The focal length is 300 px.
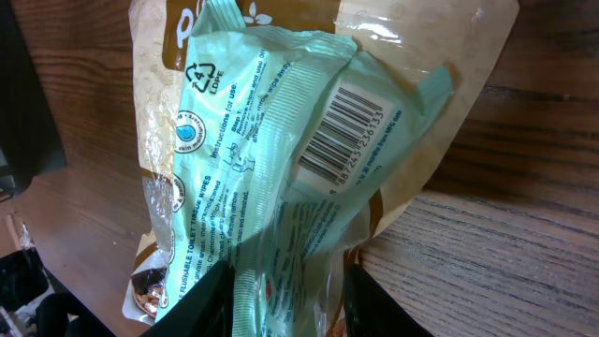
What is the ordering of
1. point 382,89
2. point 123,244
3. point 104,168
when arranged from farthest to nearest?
point 123,244 → point 104,168 → point 382,89

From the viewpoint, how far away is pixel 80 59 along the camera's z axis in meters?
0.225

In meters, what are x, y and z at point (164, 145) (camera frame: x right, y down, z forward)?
(-0.052, -0.008, 0.119)

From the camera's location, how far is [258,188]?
85 mm

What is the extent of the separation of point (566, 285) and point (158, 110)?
0.500ft

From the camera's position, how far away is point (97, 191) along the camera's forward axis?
11.80 inches

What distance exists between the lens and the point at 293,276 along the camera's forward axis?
0.090 meters

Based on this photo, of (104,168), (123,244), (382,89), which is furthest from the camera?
(123,244)

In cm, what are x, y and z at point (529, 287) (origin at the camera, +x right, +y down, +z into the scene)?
(7.7, 4.0, 10.0)

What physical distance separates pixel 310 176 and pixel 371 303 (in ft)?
0.114

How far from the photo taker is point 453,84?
0.088m

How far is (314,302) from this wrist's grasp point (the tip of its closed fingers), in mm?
13

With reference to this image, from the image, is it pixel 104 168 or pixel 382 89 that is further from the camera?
pixel 104 168

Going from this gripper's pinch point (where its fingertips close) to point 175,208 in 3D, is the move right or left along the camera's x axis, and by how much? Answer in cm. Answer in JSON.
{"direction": "left", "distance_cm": 3.8}

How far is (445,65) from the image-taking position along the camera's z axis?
0.285 feet

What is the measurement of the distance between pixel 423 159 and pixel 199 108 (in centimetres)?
7.3

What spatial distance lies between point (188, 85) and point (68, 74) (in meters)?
0.225

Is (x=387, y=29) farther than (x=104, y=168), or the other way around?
(x=104, y=168)

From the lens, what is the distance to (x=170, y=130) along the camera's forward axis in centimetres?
11.6

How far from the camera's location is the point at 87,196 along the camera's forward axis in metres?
0.322

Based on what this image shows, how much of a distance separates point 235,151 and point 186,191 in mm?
21

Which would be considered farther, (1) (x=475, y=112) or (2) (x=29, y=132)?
(2) (x=29, y=132)

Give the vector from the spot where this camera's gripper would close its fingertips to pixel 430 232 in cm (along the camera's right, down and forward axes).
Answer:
(5.0, -1.0, 1.8)

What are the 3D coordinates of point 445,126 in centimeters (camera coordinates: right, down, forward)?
(4.7, -1.3, 9.5)

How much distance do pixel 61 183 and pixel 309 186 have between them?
398 mm

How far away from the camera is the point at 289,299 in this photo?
0.301 feet

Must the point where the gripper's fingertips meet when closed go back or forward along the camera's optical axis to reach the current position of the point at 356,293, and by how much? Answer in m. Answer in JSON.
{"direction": "back", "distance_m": 0.018}
